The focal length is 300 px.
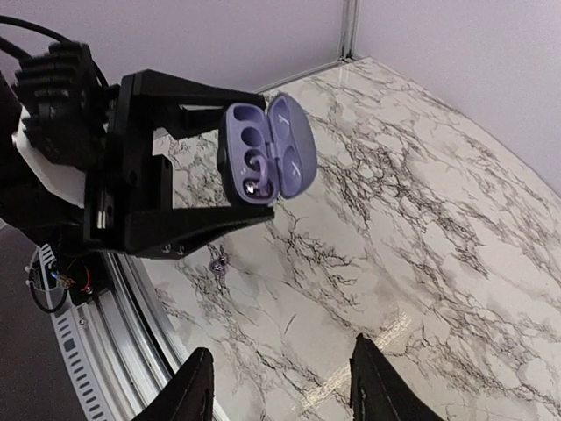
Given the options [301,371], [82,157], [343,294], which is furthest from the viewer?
[343,294]

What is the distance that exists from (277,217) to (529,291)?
410 millimetres

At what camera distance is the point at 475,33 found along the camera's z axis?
1.458 ft

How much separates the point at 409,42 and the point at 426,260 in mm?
524

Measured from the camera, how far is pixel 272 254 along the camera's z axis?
0.394 m

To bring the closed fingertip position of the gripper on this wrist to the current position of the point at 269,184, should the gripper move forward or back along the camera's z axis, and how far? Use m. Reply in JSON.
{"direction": "forward", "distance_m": 0.071}

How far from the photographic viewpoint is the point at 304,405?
0.925 feet

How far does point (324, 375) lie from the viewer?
0.301 meters

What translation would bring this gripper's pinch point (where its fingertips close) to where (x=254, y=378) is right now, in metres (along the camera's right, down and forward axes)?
(-0.022, 0.138, 0.209)

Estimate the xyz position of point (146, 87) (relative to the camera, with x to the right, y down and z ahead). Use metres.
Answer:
(-0.074, -0.071, 0.157)

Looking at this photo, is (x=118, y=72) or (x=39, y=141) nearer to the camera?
(x=39, y=141)

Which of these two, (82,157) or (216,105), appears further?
(216,105)

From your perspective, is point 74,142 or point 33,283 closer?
point 74,142

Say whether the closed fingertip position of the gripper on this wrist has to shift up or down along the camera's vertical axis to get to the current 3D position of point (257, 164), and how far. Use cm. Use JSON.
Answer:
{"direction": "up", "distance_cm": 7.6}

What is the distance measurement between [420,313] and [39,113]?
15.95 inches

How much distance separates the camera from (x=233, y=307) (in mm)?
353

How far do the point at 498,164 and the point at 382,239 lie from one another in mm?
336

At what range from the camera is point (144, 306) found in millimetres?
353

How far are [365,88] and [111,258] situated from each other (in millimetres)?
604

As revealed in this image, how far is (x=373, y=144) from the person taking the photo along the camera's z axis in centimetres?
51.4

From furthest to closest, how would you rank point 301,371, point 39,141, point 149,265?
1. point 149,265
2. point 301,371
3. point 39,141

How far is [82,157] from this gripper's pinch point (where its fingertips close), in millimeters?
114

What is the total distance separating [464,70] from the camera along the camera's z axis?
51.6cm

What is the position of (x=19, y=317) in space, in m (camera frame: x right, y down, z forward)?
(-0.389, 0.168, 0.329)

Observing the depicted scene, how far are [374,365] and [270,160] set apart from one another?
4.73 inches

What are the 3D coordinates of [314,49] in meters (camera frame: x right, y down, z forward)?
(0.107, -0.414, 0.713)

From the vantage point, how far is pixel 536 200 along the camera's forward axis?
0.431m
